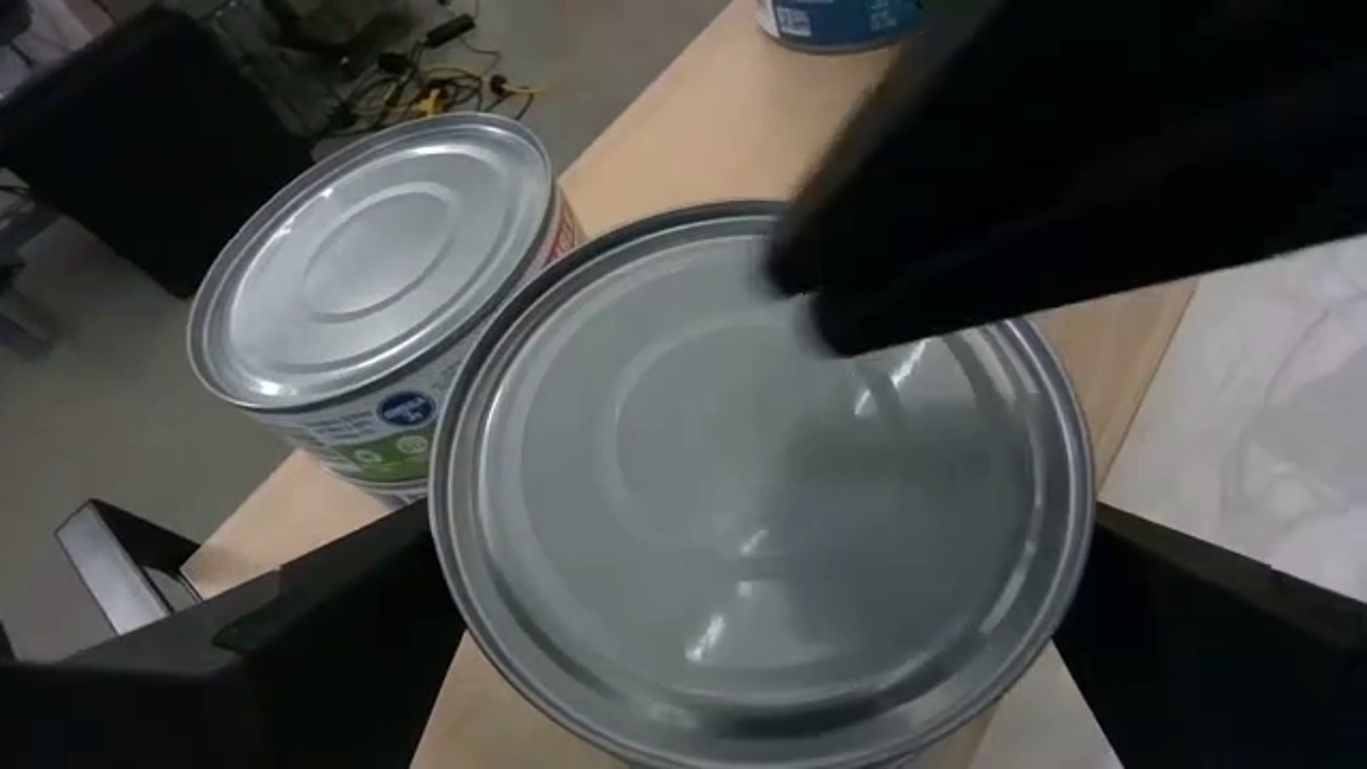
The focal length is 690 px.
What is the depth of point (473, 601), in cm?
8.1
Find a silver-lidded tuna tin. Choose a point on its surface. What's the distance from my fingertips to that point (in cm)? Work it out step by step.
Where the fingertips would meet: at (753, 513), depth ≈ 11.0 cm
Silver-lidded tuna tin: at (761, 530), depth ≈ 8.2 cm
Forward = object depth − fingertip depth = 8.2 − 11.0 = -2.8 cm
Right of the fingertips ≈ -0.2 cm
Down from the fingertips ≈ -0.3 cm
Distance = √(forward² + right² + down²) = √((-2.8)² + (-0.2)² + (-0.3)²) = 2.8 cm
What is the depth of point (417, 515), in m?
0.091
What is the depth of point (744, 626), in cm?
7.9
